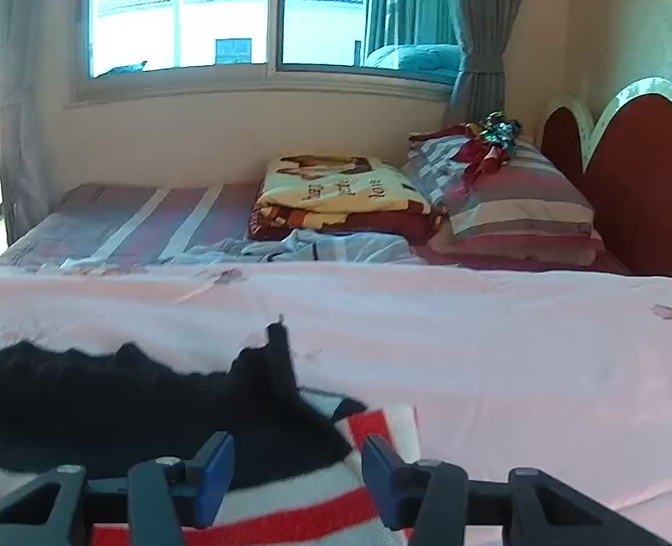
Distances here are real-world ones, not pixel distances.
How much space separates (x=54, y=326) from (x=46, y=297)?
54 mm

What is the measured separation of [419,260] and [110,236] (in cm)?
90.3

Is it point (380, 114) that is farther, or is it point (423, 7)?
point (423, 7)

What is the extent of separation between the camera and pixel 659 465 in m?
0.215

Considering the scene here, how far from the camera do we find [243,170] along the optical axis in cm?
173.1

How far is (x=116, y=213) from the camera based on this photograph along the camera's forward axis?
1.411m

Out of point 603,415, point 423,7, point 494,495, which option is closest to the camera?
point 494,495

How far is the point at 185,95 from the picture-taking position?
1.614 metres

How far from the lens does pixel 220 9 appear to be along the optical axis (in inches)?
66.56

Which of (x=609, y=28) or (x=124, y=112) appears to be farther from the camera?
(x=124, y=112)

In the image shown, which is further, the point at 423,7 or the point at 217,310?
the point at 423,7

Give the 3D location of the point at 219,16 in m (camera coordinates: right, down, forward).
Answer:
(-0.479, -1.151, 1.703)

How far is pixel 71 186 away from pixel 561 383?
196.1 cm

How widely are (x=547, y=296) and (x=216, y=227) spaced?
107.2 cm

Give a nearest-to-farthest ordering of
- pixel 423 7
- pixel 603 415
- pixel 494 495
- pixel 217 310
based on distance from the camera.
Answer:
pixel 494 495 → pixel 603 415 → pixel 217 310 → pixel 423 7

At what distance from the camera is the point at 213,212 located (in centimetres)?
142.1

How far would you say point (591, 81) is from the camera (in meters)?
1.452

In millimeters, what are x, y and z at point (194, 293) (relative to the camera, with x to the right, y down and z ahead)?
(-118, 15, 364)

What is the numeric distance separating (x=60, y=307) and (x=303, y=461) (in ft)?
0.870

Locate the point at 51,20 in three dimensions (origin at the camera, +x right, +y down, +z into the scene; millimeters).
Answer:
(-1154, -1134, 1405)

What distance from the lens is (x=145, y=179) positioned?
1.708m

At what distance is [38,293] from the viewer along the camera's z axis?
349 millimetres

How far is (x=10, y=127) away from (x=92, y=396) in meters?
1.817
